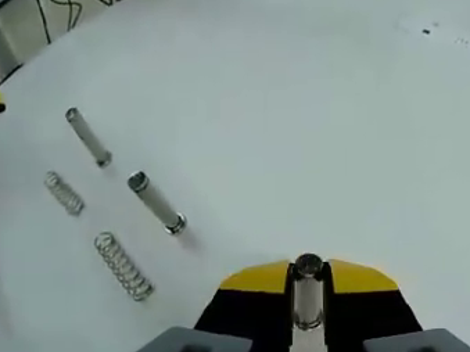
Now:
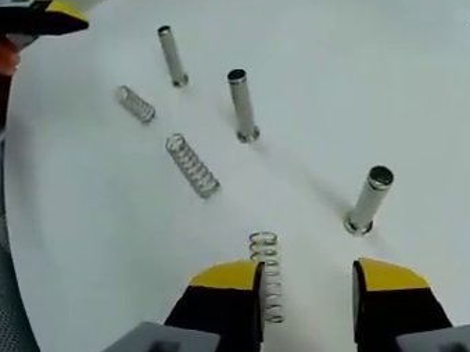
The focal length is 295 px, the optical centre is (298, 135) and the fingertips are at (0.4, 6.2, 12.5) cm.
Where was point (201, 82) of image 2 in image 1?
[129, 153]
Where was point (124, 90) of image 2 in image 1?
[52, 177]
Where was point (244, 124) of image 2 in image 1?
[167, 218]
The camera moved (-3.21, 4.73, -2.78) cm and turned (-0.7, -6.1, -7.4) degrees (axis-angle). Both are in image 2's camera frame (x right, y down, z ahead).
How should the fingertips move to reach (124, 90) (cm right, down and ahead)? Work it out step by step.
Match in image 1: (52, 177)
Lens distortion: too large to triangulate
Depth by eye ≈ 24.0 cm
Right of the camera ≈ -16.4 cm
Down from the camera ≈ -4.2 cm
Offset = (right, down, depth) − fingertips = (-16.4, -4.2, 24.0) − (0.4, 6.2, 12.5) = (-16.8, -10.4, 11.5) cm
Between the fingers? no
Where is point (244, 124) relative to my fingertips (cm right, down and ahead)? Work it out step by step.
Match in image 1: (167, 218)
Lens distortion: too large to triangulate
Depth by eye ≈ 19.9 cm
Right of the camera = (x − centre x) × depth ÷ focal length = (244 − 298) × 19.9 ÷ 295 = -3.6 cm
Down from the camera = (y − centre y) × depth ÷ focal length = (124 − 135) × 19.9 ÷ 295 = -0.7 cm
Offset = (right, down, depth) − fingertips = (-3.6, -0.7, 19.9) − (0.4, 6.2, 12.5) = (-4.0, -6.9, 7.4) cm
Between the fingers? no
